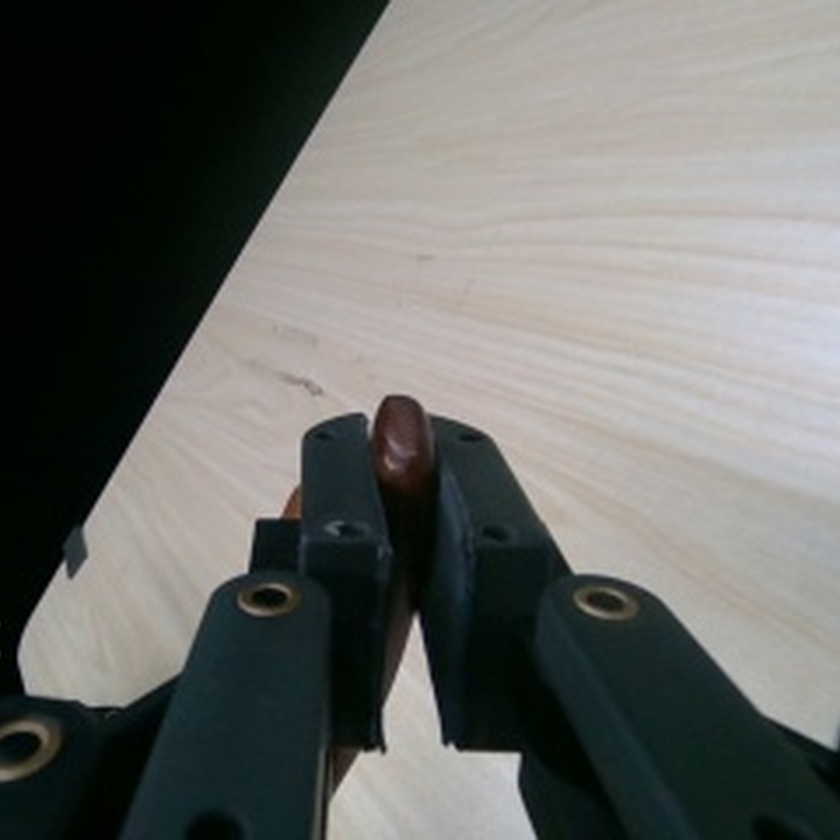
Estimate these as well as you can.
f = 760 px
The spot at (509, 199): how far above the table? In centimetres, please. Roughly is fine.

0 centimetres.

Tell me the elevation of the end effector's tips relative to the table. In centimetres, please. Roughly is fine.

13 centimetres.

